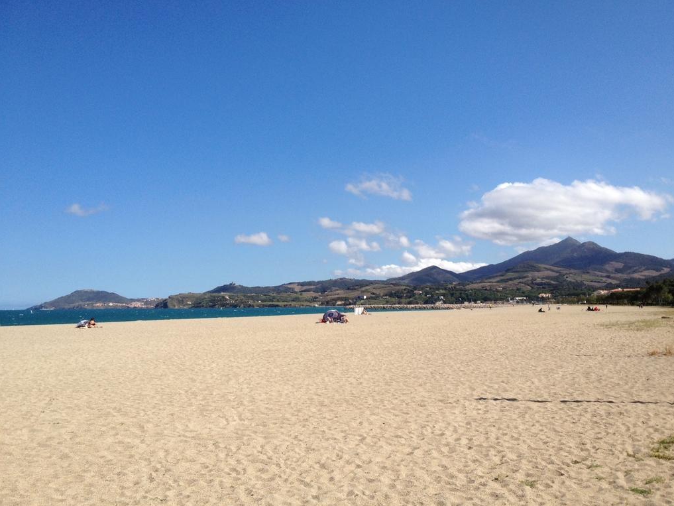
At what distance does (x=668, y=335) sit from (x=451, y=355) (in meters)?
15.0

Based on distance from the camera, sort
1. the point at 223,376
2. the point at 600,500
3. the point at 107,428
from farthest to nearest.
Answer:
the point at 223,376 > the point at 107,428 > the point at 600,500

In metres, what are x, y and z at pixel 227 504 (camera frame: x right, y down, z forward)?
(-1.31, 3.02, 5.21)

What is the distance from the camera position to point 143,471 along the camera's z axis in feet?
20.5

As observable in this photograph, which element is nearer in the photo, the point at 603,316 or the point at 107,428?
the point at 107,428

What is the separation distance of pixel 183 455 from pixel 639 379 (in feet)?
39.9

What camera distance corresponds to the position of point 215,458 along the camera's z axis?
673cm

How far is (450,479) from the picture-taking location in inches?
227

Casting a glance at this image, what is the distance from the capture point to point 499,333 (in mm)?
28650

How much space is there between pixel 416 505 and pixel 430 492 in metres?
0.39

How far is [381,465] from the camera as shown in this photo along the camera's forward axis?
6.34m

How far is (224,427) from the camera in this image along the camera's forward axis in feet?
27.3

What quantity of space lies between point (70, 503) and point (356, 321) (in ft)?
149

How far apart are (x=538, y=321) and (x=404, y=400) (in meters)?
37.8

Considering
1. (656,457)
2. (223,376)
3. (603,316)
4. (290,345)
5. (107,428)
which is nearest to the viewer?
(656,457)

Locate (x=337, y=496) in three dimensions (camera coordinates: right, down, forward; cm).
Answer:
(1, 302, 536)

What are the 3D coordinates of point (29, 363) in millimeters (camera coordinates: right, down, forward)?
(-12211, 4395, 17270)

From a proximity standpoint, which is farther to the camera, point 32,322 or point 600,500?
point 32,322

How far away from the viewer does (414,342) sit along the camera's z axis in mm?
23573

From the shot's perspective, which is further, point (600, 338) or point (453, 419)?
point (600, 338)

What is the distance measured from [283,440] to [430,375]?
6.90 meters

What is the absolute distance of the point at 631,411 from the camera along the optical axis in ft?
29.0

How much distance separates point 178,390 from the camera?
1162cm
